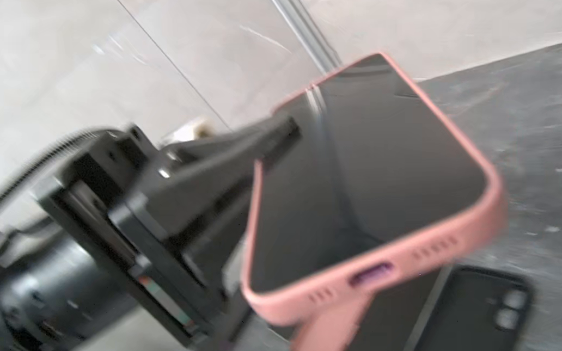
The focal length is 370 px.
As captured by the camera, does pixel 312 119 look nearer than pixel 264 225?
No

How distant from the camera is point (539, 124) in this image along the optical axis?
1.342 feet

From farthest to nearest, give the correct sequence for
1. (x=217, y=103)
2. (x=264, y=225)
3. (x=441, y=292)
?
(x=217, y=103), (x=441, y=292), (x=264, y=225)

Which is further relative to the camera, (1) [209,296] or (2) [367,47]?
(2) [367,47]

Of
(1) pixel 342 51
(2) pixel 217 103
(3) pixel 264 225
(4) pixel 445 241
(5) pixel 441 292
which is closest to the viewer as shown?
(4) pixel 445 241

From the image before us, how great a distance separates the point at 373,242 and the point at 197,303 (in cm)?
10.6

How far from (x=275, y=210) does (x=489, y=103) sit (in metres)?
0.488

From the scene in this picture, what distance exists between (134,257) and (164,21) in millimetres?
648

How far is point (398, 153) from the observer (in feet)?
0.374

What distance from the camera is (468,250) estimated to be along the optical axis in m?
0.083

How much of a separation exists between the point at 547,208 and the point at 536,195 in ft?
0.072

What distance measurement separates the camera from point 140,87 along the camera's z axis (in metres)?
0.691

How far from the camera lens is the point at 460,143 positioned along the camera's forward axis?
0.101 metres

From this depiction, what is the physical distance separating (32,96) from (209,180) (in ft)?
1.976

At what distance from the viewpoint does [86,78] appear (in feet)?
2.139

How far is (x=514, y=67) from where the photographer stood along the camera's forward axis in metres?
0.519

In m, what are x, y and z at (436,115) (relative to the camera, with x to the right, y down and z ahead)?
(0.051, -0.019, 0.119)

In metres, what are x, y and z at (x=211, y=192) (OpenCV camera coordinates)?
(-0.031, 0.007, 0.164)

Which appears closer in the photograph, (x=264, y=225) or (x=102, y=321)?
(x=264, y=225)

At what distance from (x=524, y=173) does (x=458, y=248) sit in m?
0.365

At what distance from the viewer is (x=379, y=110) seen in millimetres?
146

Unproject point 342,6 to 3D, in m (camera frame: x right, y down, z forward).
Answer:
(0.127, -0.325, 0.744)

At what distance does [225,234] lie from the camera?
17.1 cm
